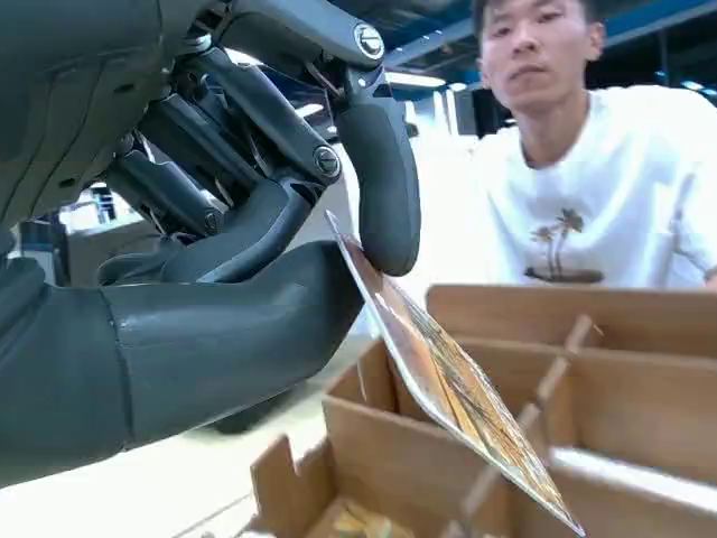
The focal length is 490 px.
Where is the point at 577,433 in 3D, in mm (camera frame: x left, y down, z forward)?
(-89, 67, 198)

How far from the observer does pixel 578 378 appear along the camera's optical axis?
0.194 m

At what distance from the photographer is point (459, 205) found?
0.524m

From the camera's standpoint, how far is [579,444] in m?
0.198

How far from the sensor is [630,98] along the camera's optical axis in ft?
2.330

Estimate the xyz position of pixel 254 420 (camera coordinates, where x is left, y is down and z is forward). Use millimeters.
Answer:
(99, 144, 458)

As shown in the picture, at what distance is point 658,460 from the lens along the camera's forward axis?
181 millimetres

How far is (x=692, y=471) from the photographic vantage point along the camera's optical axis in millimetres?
175

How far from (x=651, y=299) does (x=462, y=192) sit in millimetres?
343

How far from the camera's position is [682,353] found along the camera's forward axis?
0.625 feet

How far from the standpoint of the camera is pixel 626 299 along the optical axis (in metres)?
0.202

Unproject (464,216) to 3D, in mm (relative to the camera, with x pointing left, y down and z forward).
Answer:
(-115, -57, 532)

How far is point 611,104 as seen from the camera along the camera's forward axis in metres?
0.719
